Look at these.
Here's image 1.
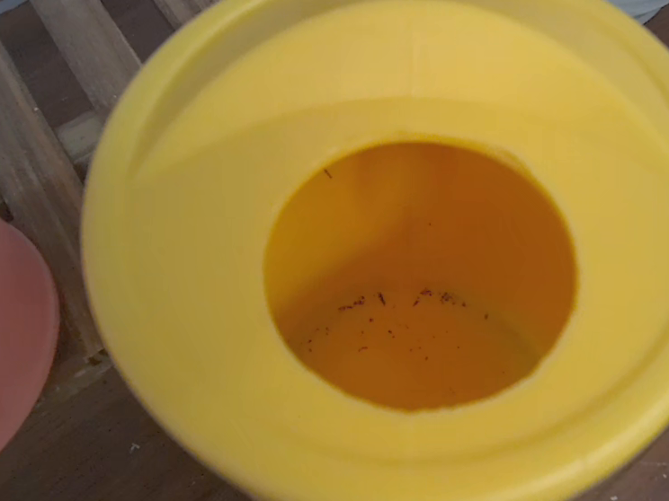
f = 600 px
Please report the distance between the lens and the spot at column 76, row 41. roughly 25.3 cm
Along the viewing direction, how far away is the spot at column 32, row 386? roughly 17.5 cm
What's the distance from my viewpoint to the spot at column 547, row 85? roughly 9.4 cm
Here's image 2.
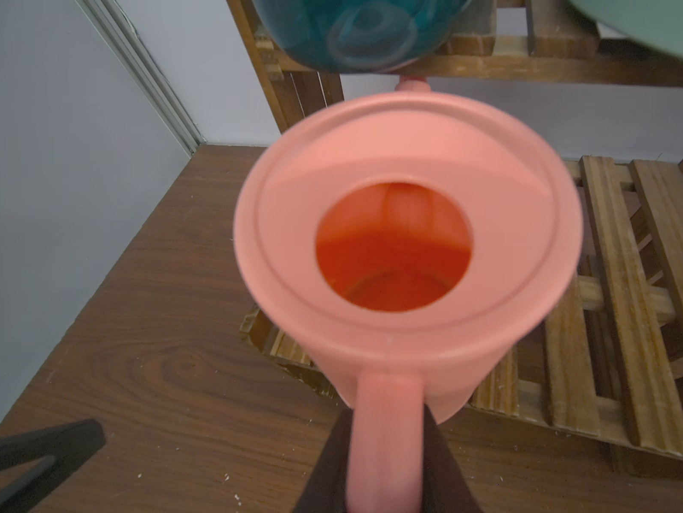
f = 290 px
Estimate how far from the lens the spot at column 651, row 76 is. roughly 10.6 cm
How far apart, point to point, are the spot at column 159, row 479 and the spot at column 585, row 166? roughly 47.9 cm
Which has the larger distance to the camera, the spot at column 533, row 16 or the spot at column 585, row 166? the spot at column 585, row 166
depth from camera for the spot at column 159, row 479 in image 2 roughly 31.0 cm
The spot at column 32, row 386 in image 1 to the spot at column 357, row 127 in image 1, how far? roughly 12.6 cm
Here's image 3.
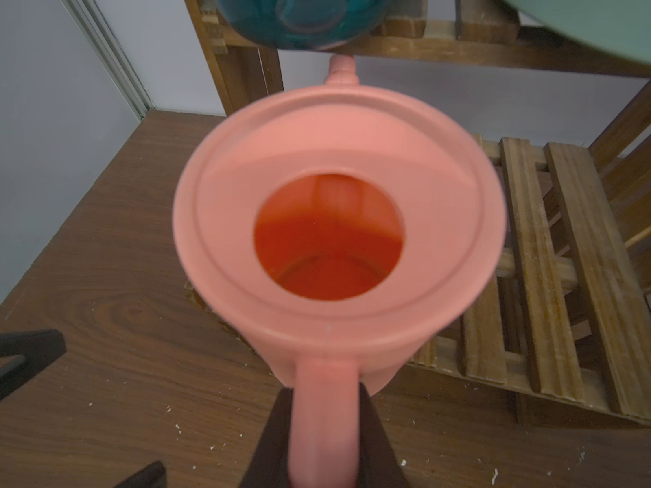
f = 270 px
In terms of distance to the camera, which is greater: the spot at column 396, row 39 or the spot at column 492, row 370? the spot at column 492, row 370
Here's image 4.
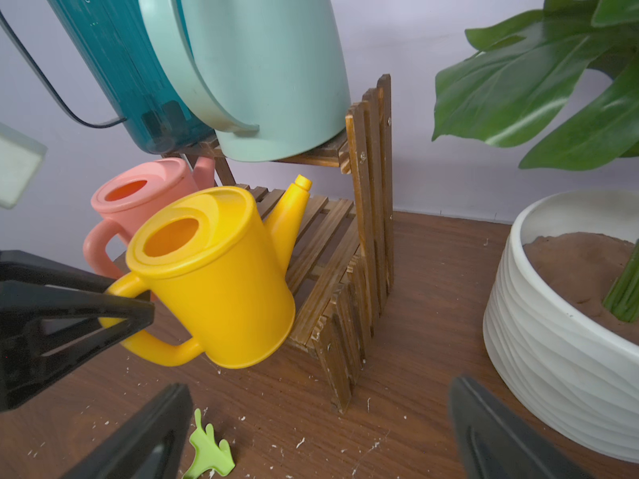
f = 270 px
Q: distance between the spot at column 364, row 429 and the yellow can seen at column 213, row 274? roughly 26.9 cm
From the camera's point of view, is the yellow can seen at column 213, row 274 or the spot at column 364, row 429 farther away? the spot at column 364, row 429
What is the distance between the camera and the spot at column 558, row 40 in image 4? roughly 14.5 cm
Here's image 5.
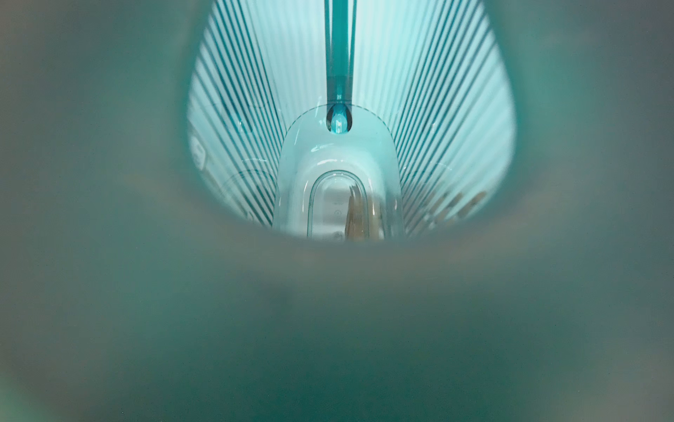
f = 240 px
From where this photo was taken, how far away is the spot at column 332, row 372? roughly 5.6 cm
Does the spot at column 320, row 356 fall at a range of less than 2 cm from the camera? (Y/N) N
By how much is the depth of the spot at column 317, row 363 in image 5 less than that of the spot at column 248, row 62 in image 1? 4.7 cm
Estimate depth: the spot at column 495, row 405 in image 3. roughly 29.0 cm
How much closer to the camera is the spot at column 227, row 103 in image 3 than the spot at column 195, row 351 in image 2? 16.3 cm
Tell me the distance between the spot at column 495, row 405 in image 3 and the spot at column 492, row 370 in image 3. roughly 17.8 cm
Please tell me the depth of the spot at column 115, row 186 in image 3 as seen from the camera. roughly 46.1 cm
